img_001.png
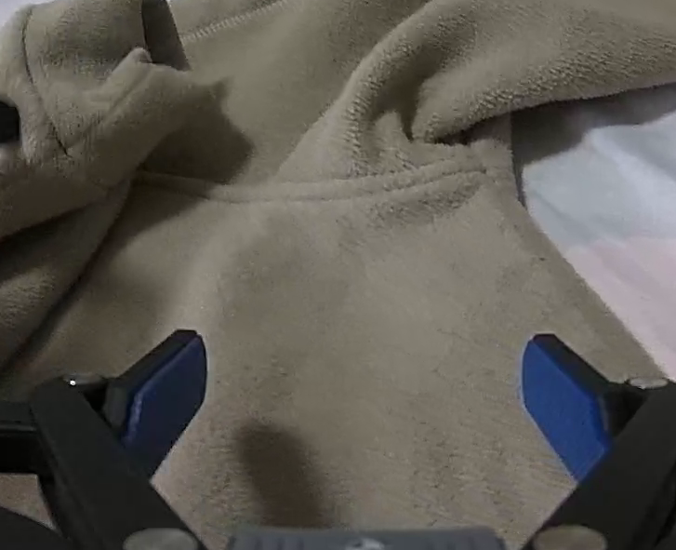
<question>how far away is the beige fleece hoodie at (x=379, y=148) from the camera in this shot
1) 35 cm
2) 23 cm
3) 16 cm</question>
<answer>2) 23 cm</answer>
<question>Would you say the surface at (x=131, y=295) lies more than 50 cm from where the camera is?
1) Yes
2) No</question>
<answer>2) No</answer>
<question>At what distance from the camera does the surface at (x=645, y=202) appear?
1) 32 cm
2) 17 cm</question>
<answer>2) 17 cm</answer>
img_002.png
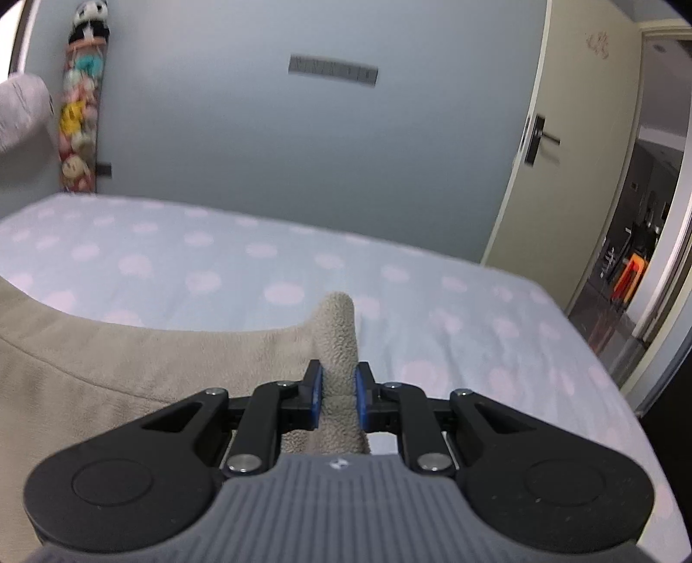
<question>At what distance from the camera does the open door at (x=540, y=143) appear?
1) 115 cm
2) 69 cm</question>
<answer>1) 115 cm</answer>
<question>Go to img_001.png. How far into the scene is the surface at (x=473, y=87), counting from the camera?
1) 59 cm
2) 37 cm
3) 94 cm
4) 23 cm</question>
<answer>4) 23 cm</answer>
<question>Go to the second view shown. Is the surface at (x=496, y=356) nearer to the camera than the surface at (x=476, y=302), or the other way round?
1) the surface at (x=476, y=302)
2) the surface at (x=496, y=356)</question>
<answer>2) the surface at (x=496, y=356)</answer>
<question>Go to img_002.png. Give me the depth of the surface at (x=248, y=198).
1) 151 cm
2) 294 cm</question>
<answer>1) 151 cm</answer>
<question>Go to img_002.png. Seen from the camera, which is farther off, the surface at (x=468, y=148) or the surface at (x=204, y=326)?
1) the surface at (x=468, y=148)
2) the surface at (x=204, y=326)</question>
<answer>1) the surface at (x=468, y=148)</answer>
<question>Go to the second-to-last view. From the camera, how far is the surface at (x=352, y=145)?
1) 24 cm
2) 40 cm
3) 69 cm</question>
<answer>1) 24 cm</answer>
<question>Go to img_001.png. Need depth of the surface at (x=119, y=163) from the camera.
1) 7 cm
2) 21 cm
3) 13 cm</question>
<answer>2) 21 cm</answer>
